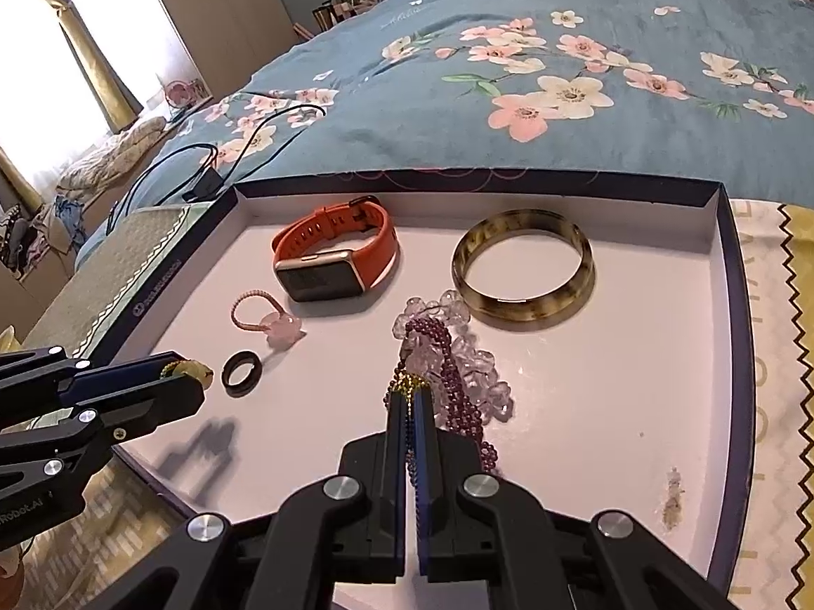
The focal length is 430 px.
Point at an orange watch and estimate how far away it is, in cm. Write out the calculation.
Position in the image: (341, 272)
Endpoints: (274, 267), (396, 237)
Size in the image = sqrt((396 - 274)^2 + (267 - 237)^2) = 126 px
True size: about 6.2 cm
Distance from the camera = focal length * true size / size in the image = 430 * 6.2 / 126 = 21.2 cm
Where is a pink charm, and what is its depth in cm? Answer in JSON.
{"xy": [283, 330], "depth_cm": 20.1}
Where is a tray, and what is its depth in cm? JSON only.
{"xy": [634, 393], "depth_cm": 13.3}
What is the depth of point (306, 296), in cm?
21.2
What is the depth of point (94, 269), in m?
0.374
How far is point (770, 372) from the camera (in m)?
0.115
